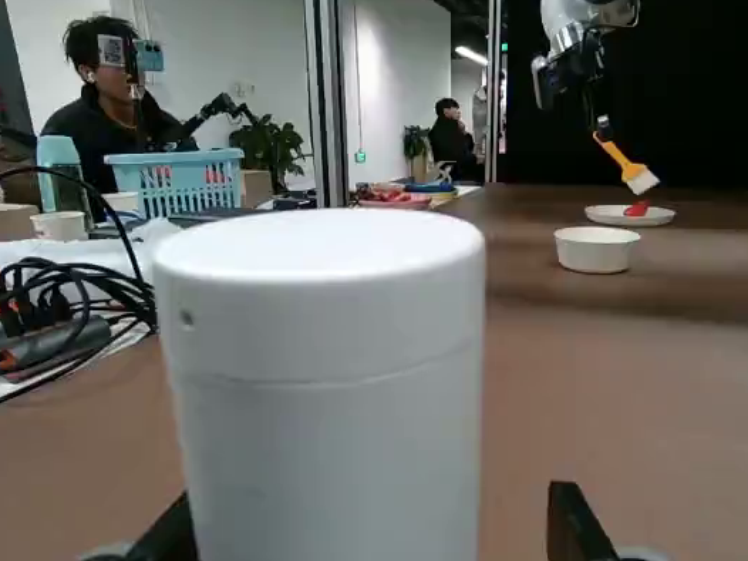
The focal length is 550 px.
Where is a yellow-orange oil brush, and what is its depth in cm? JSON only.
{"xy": [639, 177], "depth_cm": 81.0}
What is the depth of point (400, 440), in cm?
8.7
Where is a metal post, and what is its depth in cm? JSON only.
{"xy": [333, 117], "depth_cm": 81.8}
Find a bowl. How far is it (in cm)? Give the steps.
Location: (585, 248)
Edges: (558, 249), (630, 249)
Span in the image = 630 - 558 = 72 px
Real span ≈ 9.6 cm
Depth = focal length · real span / span in the image = 550 · 9.6 / 72 = 73.3 cm
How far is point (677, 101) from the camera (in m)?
1.659
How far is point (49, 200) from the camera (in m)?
0.989
